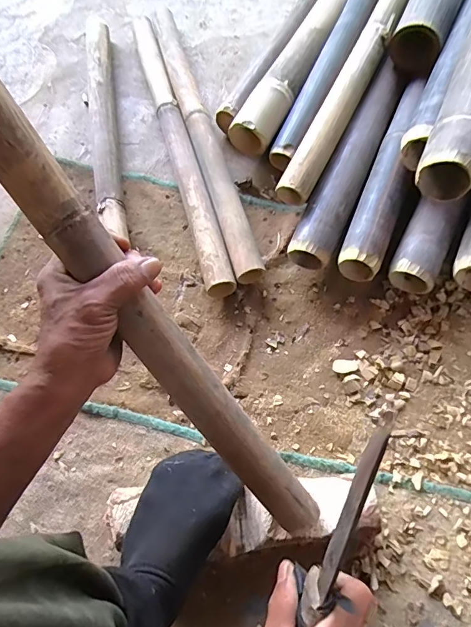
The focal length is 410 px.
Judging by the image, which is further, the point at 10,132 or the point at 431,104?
the point at 431,104

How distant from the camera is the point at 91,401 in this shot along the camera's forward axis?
604 millimetres

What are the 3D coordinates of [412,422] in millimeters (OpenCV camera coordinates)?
(245, 151, 569)

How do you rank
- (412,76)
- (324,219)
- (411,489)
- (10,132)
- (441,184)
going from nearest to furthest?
(10,132) → (441,184) → (411,489) → (324,219) → (412,76)

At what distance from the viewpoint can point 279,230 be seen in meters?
0.690

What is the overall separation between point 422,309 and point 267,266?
24.3 centimetres

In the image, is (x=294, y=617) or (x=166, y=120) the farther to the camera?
(x=166, y=120)

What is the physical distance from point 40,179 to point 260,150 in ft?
1.517

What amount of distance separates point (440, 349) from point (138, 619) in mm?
500

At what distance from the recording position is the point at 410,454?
1.814ft

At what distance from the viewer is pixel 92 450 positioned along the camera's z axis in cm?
58.9

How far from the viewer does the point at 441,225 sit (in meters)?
0.596

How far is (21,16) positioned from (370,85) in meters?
0.818

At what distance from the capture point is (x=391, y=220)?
0.606 meters

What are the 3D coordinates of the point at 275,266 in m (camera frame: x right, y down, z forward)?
(0.065, -0.077, 0.667)

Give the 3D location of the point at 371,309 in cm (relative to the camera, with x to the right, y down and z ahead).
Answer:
(20.7, -0.6, 62.8)

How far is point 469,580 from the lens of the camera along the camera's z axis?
493 millimetres

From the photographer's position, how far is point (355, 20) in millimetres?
730

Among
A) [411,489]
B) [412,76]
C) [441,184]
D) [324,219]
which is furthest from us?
[412,76]

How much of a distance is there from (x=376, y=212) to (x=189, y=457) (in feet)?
1.390

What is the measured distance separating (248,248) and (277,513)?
370 millimetres

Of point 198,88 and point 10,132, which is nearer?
point 10,132

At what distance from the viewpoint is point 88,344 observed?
323mm
